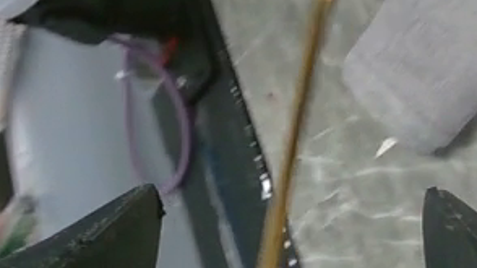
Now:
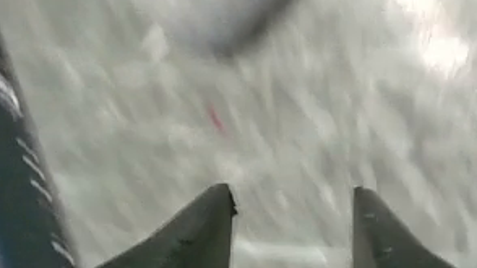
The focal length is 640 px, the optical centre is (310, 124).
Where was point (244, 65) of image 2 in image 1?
[457, 165]
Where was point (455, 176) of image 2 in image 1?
out of view
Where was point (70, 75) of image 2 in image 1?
[318, 174]
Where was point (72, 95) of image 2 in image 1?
[319, 189]
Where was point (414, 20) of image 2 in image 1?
out of view
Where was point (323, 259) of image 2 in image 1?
out of view
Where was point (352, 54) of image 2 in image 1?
out of view
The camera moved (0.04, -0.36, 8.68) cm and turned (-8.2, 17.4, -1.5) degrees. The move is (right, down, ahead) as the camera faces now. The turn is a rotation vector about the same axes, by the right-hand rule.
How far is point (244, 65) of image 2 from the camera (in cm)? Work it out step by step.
In image 1: (457, 165)
Lens distortion: small
Corrected for the turn = (457, 165) rotated by (8.2, -17.4, 1.5) degrees = (260, 74)
Parallax in x = 260 - 244 = 16 px
Pixels from centre = 260 - 310 = -50 px
Depth = (focal length * move right - pixels from centre * move ahead) / parallax = (640 * 0.04 - (-50) * 8.68) / 16 = (25.6 - (-434)) / 16 = 459.6 / 16 = 28.7 cm
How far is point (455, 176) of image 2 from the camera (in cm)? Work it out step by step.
In image 1: out of view, so can't triangulate
Depth by eye ≈ 23.0 cm
